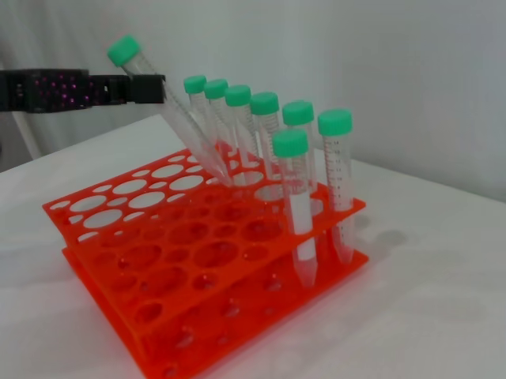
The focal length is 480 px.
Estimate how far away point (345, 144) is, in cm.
29.8
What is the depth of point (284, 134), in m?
0.278
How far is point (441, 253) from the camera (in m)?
0.350
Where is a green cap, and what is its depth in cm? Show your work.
Position in the image: (120, 53)
Edges: (116, 42), (130, 59)
Apparent span = sqrt((130 - 116)^2 + (59 - 42)^2) = 22 px
Physical span: about 1.3 cm
Depth = focal length * physical span / apparent span = 480 * 1.3 / 22 = 28.4 cm
